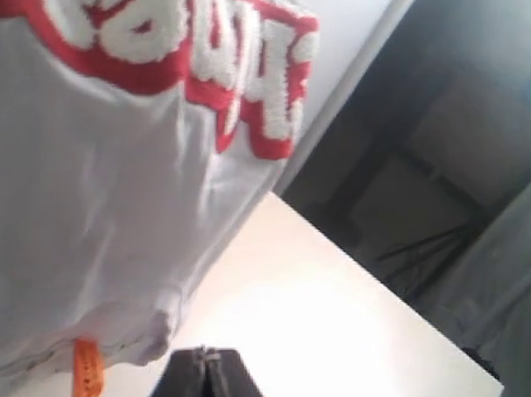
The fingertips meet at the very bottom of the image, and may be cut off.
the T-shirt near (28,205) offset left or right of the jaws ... 7.5 cm left.
